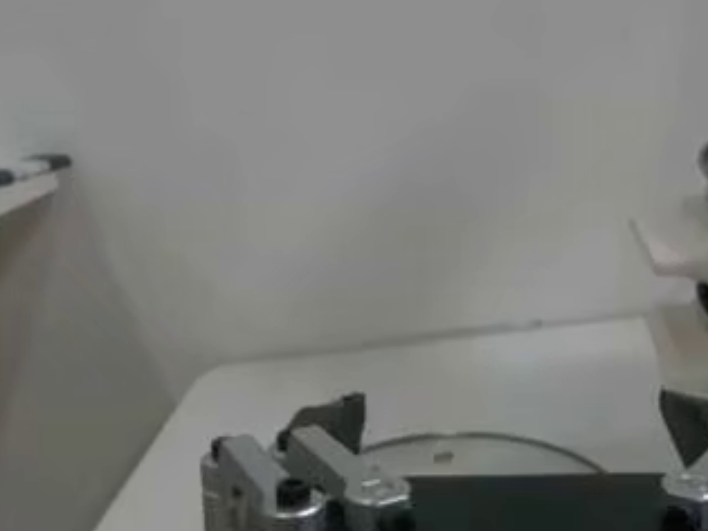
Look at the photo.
the spot at (677, 356) observed depth: 349 mm
the spot at (12, 77) observed depth: 715 mm
the spot at (587, 1) observed depth: 613 mm
the spot at (515, 336) observed depth: 702 mm
the spot at (529, 385) observed depth: 613 mm
the spot at (239, 46) observed depth: 674 mm
sensor-to-spot at (529, 210) distance: 684 mm
